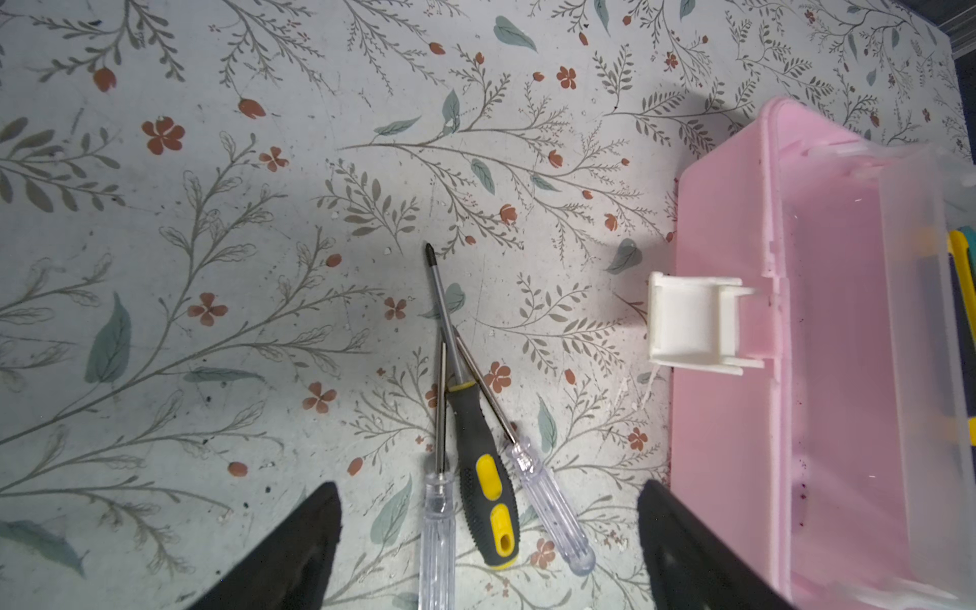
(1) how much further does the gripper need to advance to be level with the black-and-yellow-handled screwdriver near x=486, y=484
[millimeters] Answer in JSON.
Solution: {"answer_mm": 51}
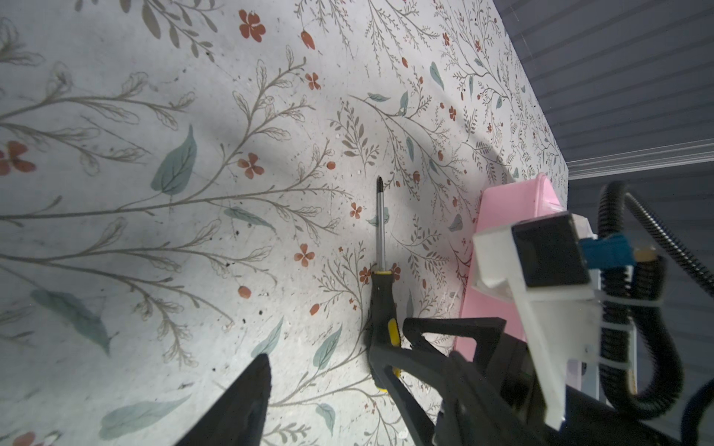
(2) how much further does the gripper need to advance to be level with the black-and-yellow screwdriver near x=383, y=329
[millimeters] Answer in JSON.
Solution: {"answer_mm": 76}
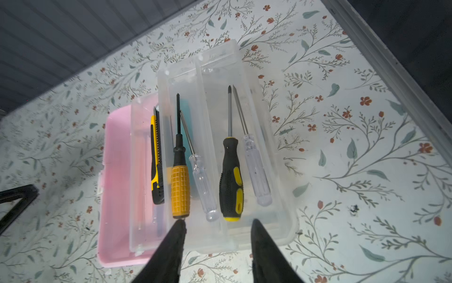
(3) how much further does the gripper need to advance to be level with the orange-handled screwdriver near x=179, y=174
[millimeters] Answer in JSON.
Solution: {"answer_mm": 89}
